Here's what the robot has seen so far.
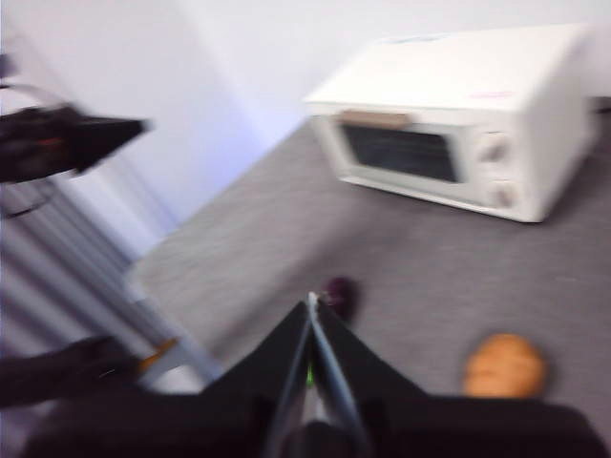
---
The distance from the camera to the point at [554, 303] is 51 cm.
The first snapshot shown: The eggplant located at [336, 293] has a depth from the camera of 61 cm.
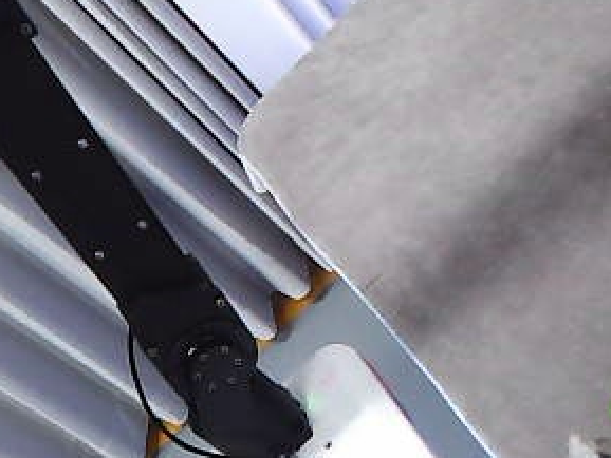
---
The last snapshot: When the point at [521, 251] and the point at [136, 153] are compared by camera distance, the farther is the point at [136, 153].
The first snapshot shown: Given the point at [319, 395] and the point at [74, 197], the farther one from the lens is the point at [74, 197].
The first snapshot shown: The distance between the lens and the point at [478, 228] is 64 cm.
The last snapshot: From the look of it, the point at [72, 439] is 190 cm from the camera.
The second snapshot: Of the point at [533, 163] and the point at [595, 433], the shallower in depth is the point at [595, 433].
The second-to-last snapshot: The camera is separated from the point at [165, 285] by 85 cm.
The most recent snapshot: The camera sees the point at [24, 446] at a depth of 181 cm.
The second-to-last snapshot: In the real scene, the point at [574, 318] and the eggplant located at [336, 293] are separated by 29 cm, point to point.
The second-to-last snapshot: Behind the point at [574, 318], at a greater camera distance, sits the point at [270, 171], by 52 cm.
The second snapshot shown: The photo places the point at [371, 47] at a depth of 88 cm.
